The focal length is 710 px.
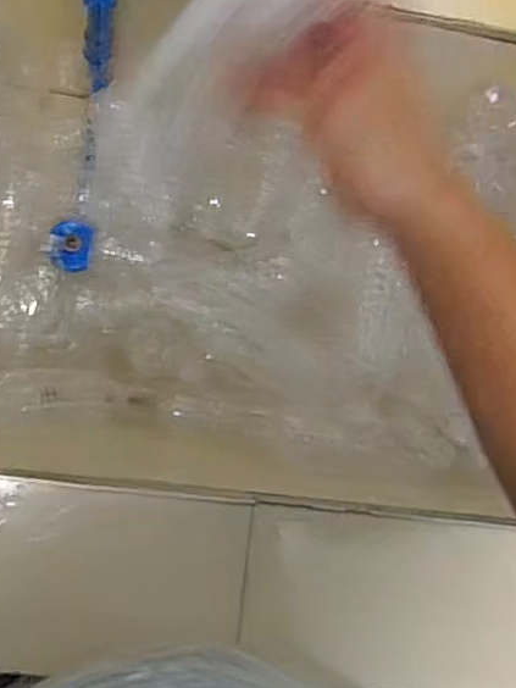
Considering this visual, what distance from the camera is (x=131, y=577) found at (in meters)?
0.558

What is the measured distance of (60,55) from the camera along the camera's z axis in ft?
2.586

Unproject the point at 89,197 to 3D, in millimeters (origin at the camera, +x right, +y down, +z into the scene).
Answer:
(-180, -157, 725)

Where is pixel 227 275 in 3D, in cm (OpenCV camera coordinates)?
(-3.5, -7.6, 74.7)

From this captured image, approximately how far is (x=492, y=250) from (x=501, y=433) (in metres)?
0.090

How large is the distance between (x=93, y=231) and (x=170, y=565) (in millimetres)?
353

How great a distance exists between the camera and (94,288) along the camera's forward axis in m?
0.750

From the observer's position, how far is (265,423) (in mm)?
708

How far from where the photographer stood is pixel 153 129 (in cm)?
70.4

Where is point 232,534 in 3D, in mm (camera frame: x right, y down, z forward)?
(-23, 135, 553)

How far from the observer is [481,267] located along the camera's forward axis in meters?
0.350

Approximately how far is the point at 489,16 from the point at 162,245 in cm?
38.0

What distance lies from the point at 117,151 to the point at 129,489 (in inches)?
13.96

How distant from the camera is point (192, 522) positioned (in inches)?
21.68

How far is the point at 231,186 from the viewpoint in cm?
71.9

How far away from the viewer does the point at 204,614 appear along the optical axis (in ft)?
1.839

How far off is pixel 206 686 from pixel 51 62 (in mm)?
677
